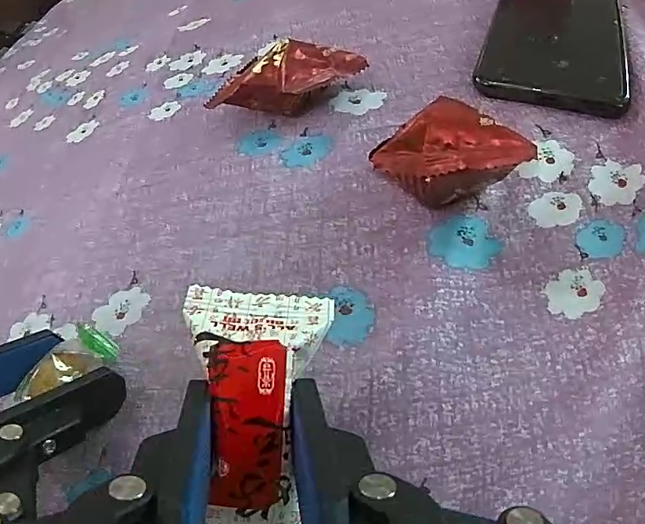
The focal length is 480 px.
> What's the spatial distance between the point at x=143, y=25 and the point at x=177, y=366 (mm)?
The vector from the point at x=143, y=25 to the point at x=177, y=366 has a length of 369 mm.
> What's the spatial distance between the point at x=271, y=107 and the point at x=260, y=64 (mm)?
The vector from the point at x=271, y=107 to the point at x=260, y=64 has a length of 23 mm.
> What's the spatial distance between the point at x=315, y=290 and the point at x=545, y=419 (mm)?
The vector from the point at x=315, y=290 to the point at x=545, y=419 has a length of 85 mm.
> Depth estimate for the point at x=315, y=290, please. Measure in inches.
The range from the camera to the point at x=315, y=290 is 6.4 in.
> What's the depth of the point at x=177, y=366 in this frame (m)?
The range from the camera to the point at x=177, y=366 is 0.156 m.
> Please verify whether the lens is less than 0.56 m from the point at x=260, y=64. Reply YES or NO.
YES
